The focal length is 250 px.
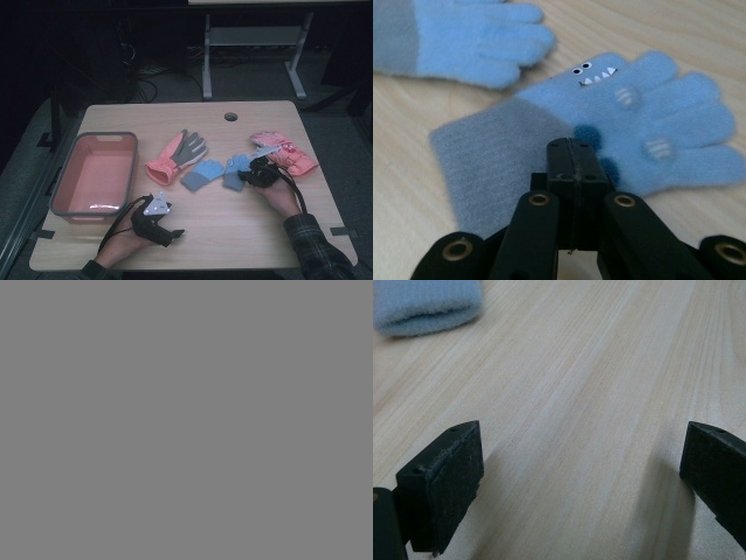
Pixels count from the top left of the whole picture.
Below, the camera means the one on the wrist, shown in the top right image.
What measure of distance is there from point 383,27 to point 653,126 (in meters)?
0.15

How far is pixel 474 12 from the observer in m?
0.14

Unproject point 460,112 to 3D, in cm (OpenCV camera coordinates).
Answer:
(-5.2, -1.4, 13.0)

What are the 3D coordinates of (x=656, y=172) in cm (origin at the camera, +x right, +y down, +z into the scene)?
(4.4, 1.5, 11.8)

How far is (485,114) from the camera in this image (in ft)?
0.41

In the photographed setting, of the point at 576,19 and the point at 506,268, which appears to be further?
the point at 576,19

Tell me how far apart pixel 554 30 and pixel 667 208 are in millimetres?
115

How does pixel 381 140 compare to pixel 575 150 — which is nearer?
pixel 575 150

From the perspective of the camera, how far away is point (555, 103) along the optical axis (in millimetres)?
114

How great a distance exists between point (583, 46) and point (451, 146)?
0.304 ft

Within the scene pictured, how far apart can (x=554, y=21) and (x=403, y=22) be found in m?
0.09

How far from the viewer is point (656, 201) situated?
0.375 feet

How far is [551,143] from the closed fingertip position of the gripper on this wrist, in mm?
19

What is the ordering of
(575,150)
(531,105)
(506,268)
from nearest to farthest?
(506,268)
(575,150)
(531,105)

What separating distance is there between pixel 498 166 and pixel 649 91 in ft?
0.28

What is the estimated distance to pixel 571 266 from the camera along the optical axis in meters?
0.10

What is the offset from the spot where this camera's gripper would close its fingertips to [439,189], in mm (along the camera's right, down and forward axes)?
(-57, 17, 1)

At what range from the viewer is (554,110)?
11.1cm

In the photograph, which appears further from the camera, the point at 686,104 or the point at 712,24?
the point at 712,24

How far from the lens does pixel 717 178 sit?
0.390 ft

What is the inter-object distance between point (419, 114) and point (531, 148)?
7.2cm

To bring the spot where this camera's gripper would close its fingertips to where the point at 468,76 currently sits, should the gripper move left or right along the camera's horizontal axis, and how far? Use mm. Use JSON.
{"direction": "left", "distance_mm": 48}

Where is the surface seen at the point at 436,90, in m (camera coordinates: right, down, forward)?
(-0.068, -0.027, 0.135)

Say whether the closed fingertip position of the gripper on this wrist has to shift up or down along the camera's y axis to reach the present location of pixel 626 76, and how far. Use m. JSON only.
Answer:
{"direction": "up", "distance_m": 0.038}

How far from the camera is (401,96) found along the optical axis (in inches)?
5.26

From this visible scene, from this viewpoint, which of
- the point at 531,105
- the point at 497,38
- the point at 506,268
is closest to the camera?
the point at 506,268

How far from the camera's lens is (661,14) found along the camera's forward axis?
160 mm
